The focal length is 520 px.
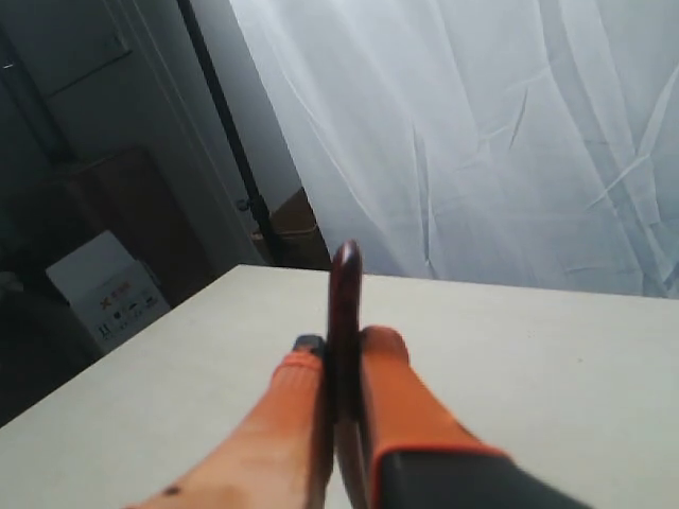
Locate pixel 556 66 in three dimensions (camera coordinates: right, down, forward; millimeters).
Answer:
(206, -157, 497)

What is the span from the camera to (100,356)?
56.11 inches

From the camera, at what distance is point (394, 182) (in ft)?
2.280

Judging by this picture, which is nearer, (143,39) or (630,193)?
(630,193)

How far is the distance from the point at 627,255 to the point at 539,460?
313 mm

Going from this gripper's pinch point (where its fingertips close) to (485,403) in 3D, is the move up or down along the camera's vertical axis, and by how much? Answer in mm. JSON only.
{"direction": "down", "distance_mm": 86}

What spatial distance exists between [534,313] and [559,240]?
0.573ft

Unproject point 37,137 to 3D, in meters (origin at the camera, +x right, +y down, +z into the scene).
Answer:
(-1.169, -0.371, 2.056)

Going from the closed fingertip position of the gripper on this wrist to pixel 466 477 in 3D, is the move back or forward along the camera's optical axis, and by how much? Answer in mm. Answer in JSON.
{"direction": "back", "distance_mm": 61}

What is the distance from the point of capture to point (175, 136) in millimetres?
1507

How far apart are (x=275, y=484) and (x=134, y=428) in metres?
0.498

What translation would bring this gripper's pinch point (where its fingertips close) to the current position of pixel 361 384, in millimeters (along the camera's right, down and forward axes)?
(2, -7, -29)

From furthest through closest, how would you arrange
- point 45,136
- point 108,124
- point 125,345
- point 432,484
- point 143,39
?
point 45,136 → point 108,124 → point 143,39 → point 125,345 → point 432,484

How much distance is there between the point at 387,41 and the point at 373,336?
545 mm

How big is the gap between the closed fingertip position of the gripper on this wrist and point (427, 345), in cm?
34.9

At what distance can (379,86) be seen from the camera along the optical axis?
63.7 centimetres

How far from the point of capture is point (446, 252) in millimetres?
698

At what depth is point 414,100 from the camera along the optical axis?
616 millimetres

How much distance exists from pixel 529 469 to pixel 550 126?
1.130 feet

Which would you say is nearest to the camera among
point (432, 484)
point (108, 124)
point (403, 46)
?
point (432, 484)

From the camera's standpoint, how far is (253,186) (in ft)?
2.782

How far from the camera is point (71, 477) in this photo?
1.511 ft

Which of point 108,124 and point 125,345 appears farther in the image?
point 108,124

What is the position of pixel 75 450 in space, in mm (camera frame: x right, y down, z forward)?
(-248, 206, 499)

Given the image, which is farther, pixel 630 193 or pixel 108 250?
pixel 108 250

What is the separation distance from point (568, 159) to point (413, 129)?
0.599 ft

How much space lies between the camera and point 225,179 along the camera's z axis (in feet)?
4.793
